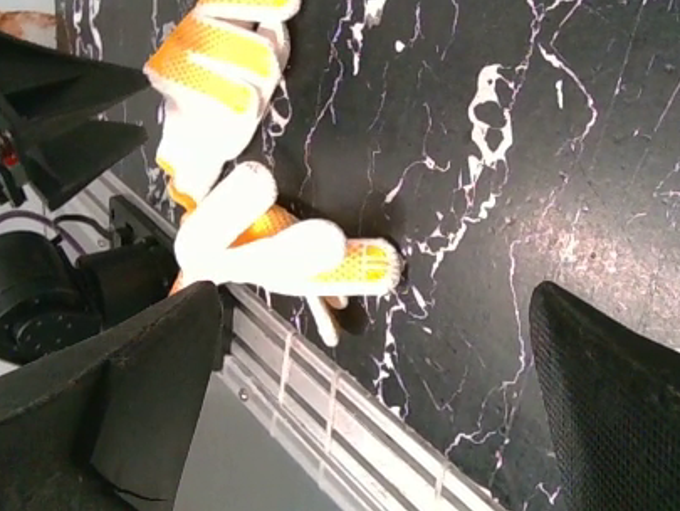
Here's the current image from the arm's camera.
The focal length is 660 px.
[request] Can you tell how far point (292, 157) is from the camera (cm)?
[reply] I'd say 40 centimetres.
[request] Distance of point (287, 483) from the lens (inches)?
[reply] Approximately 19 inches.
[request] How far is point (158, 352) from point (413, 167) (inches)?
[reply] Roughly 9 inches.
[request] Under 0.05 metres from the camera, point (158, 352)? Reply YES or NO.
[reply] NO
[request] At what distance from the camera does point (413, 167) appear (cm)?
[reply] It's about 32 centimetres away.
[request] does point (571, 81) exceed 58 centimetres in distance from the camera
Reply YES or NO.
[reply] NO
